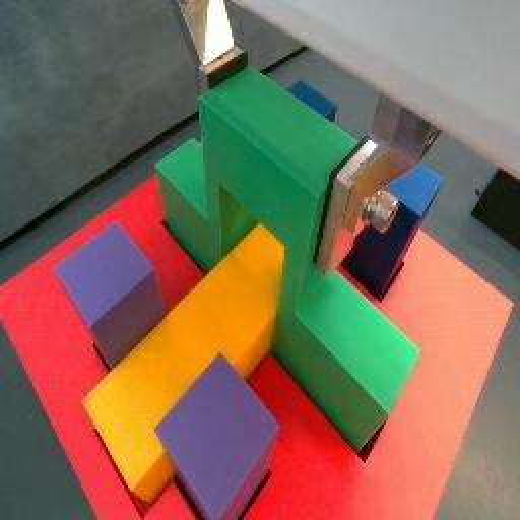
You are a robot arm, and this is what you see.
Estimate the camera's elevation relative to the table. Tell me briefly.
It's 21.6cm up.
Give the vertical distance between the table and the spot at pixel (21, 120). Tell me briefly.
Its height is 5.1cm.
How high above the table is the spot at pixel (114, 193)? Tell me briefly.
Its height is 0.0cm.
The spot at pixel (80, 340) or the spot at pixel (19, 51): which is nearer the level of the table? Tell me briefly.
It's the spot at pixel (80, 340).
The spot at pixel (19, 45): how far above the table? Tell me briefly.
It's 8.2cm up.
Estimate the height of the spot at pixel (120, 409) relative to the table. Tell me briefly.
Its height is 8.3cm.
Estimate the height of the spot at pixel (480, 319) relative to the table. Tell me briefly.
It's 5.3cm up.
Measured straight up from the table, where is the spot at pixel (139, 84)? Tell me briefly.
It's 4.1cm up.
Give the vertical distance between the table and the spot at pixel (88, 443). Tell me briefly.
Its height is 5.3cm.
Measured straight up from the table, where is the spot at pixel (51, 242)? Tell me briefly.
Its height is 0.0cm.
